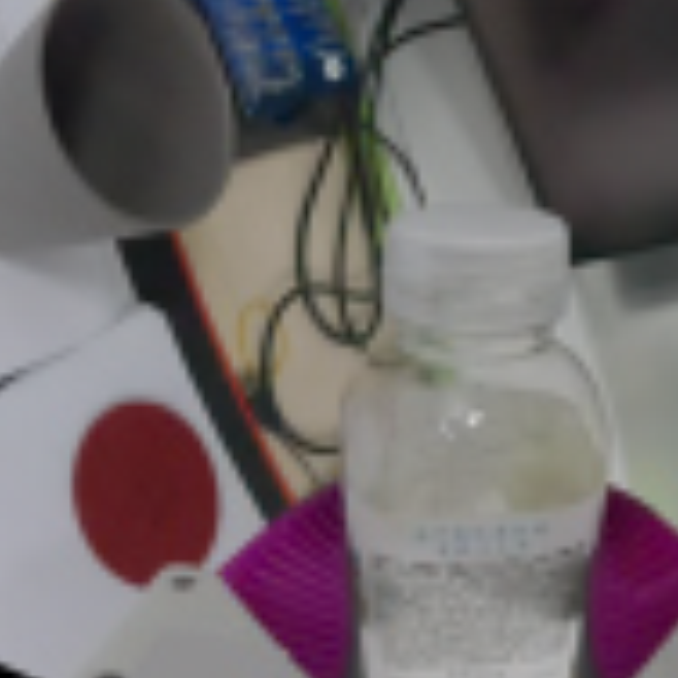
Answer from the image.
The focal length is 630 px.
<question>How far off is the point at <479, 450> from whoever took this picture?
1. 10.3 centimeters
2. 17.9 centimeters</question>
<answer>1</answer>
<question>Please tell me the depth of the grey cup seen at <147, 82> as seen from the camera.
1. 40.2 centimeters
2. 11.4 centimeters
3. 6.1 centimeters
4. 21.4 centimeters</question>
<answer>4</answer>
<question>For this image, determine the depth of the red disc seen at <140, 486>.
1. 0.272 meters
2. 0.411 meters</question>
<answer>1</answer>
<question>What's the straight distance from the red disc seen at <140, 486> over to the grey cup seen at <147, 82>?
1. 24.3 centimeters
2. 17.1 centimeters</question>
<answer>2</answer>
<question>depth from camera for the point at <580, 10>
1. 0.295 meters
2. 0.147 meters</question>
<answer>1</answer>
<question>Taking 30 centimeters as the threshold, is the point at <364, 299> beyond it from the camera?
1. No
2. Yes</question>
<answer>2</answer>
